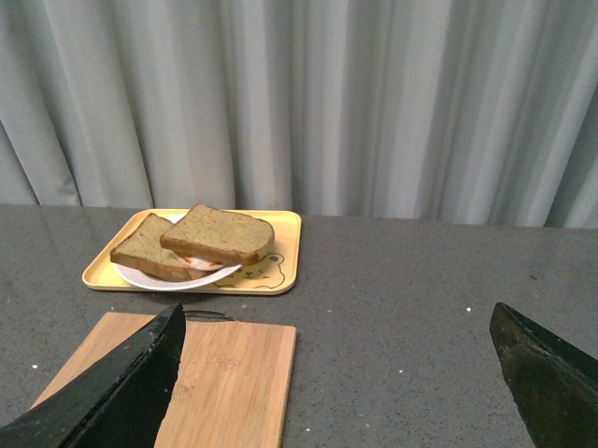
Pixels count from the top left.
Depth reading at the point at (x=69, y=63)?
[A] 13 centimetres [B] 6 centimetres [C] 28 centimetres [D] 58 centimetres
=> D
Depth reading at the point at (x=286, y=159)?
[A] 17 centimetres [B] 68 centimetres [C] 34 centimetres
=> B
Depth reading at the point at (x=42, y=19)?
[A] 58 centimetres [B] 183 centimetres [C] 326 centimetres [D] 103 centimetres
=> A
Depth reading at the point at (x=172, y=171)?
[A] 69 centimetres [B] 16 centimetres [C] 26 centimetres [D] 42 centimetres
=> A
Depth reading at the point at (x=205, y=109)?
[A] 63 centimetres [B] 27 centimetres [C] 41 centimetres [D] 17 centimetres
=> A
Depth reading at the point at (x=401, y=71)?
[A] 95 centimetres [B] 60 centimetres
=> B
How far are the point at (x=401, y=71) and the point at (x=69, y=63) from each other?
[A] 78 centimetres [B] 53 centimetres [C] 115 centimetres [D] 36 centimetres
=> B
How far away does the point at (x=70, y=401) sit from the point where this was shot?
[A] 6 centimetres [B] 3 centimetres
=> A
